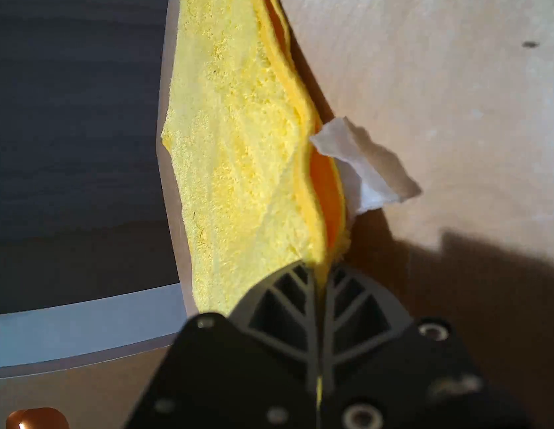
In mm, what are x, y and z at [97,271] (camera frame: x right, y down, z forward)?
(-1142, 375, 2104)

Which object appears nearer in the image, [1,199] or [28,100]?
[28,100]

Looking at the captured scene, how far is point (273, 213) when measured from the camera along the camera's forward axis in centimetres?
14.6

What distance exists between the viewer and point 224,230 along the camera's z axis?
0.739 feet

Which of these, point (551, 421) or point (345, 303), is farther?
point (345, 303)

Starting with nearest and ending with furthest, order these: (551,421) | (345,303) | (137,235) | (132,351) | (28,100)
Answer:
(551,421)
(345,303)
(28,100)
(132,351)
(137,235)

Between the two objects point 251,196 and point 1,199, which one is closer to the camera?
point 251,196

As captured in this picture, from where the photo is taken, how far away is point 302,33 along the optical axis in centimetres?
12.9

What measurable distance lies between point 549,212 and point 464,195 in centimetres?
2.1

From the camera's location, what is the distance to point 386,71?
90 mm

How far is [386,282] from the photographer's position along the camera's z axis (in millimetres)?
108

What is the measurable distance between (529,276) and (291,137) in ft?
0.322

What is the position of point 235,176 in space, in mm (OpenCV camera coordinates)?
(-26, -22, 195)

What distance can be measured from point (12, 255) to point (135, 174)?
1.072 metres

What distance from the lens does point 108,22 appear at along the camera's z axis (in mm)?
933

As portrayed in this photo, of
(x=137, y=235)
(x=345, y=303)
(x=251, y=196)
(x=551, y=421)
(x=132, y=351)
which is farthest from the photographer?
(x=137, y=235)

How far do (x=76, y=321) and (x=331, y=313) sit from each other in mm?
1608

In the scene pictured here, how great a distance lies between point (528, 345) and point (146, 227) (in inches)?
94.20

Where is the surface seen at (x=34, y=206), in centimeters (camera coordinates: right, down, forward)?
(-132.9, -1.9, 171.9)

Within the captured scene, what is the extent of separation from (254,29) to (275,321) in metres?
0.138

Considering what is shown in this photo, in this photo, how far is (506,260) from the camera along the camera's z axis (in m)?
0.068

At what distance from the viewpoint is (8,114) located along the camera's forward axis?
112.8cm

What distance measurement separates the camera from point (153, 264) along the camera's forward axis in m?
2.212
